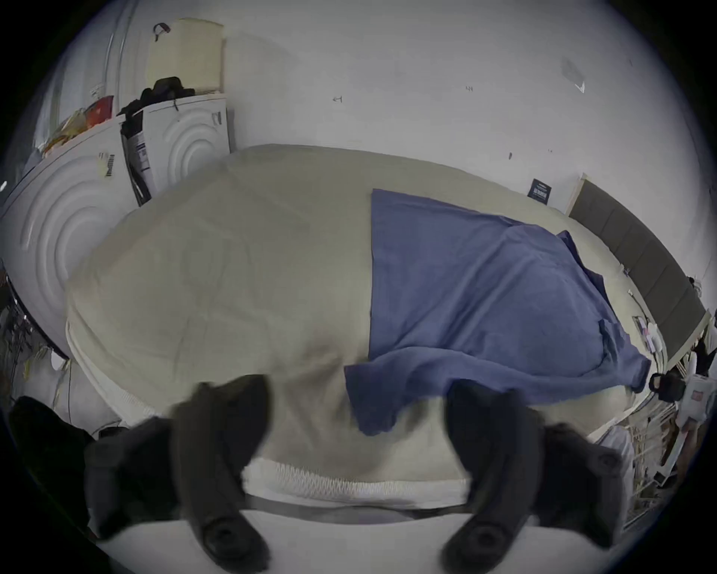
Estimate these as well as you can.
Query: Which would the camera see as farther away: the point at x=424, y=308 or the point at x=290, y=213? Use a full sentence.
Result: Between the point at x=424, y=308 and the point at x=290, y=213, the greater distance from the camera belongs to the point at x=290, y=213.
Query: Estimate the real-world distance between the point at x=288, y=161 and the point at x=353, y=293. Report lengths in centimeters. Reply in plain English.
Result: Straight-line distance, the point at x=288, y=161 to the point at x=353, y=293: 62.5 centimetres.
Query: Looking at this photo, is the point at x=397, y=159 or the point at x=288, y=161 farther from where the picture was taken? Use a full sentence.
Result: Comparing the point at x=397, y=159 with the point at x=288, y=161, the object at greater depth is the point at x=397, y=159.
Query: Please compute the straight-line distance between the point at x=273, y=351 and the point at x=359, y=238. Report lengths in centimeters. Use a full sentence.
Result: distance from the point at x=273, y=351 to the point at x=359, y=238 is roughly 20.3 centimetres
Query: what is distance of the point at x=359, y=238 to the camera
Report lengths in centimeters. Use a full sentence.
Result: The point at x=359, y=238 appears at a camera distance of 31.1 centimetres.
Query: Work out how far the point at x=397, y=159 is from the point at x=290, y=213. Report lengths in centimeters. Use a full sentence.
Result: distance from the point at x=397, y=159 to the point at x=290, y=213 is roughly 72.4 centimetres
